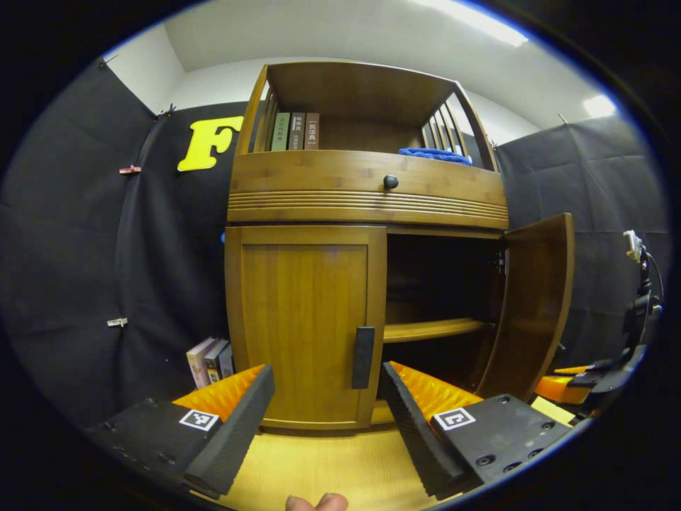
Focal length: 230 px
camera range to the shelf at x=431, y=329: 42.1 cm
camera range to the point at x=366, y=373: 35.5 cm
camera range to the blue cloth at x=435, y=152: 47.2 cm
